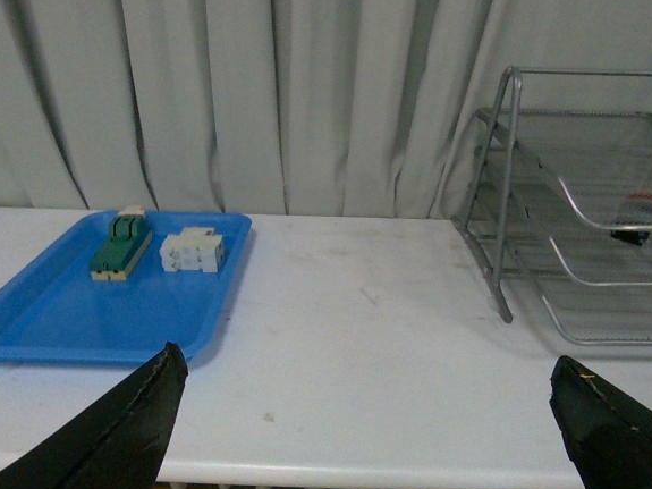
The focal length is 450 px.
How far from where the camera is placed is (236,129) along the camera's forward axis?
67.5cm

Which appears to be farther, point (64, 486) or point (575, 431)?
point (575, 431)

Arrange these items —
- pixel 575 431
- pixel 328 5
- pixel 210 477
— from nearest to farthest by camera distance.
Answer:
pixel 575 431 < pixel 210 477 < pixel 328 5

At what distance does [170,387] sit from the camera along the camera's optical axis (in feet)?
0.298

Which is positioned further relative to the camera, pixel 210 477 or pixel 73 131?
pixel 73 131

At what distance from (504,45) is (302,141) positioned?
305 mm

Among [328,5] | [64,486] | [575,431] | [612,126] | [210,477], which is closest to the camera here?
[64,486]

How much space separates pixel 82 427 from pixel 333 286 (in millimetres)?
524

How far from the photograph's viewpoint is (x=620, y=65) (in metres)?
0.628

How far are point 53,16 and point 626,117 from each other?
80.3cm

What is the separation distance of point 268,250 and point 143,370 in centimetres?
58.4

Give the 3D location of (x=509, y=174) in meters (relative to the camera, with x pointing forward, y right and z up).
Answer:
(0.522, 0.211, 0.081)

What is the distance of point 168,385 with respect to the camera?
0.089 m

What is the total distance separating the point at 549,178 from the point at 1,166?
2.618 ft

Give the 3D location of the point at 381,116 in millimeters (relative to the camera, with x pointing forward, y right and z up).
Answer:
(657, 80, 184)

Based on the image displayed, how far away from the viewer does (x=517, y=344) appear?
49.9 cm

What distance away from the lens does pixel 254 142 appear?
2.251 feet

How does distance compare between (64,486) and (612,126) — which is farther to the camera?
(612,126)

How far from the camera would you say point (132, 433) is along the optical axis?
0.076 meters

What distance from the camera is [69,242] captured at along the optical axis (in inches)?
24.66

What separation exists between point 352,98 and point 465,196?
0.246m

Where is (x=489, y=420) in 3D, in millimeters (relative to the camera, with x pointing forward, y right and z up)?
(409, 149, -161)

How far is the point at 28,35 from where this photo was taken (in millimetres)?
614
